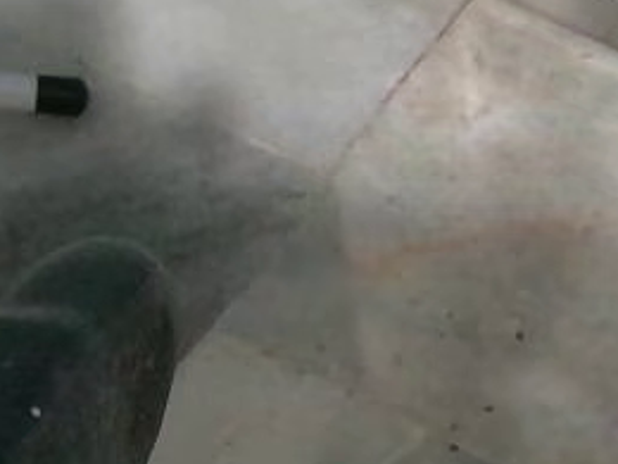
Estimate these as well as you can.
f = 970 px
Find the distance between the spot at <600, 393> and the camera.
[1] 310 millimetres [2] 625 millimetres [3] 154 millimetres [4] 1259 millimetres
Answer: 2
Let me know the depth of the marble-tiled floor at pixel <543, 262>.
[1] 640 millimetres [2] 1556 millimetres [3] 998 millimetres [4] 411 millimetres
Answer: 1
Estimate the distance that separates the spot at <600, 393> and the marble-tiled floor at pixel <543, 262>.
[1] 65 millimetres [2] 94 millimetres
Answer: 2
Compute the norm of the vector from the spot at <574, 360> to the spot at <236, 82>.
[1] 591 millimetres [2] 298 millimetres
Answer: 2
How far off is the spot at <574, 360> from whoever took this picture?
[1] 68 millimetres [2] 299 millimetres [3] 142 millimetres [4] 629 millimetres
Answer: 4
how far is it the spot at <533, 108> to the spot at <507, 362>
[1] 174 millimetres [2] 25 millimetres [3] 91 millimetres [4] 47 millimetres
Answer: 1
What is the depth value of the spot at <288, 13>?
[1] 1278 millimetres [2] 679 millimetres [3] 2406 millimetres [4] 4528 millimetres
Answer: 2
What is the distance between the spot at <288, 13> and the spot at <438, 427>, measured point to point?
[1] 441 millimetres [2] 303 millimetres
Answer: 2
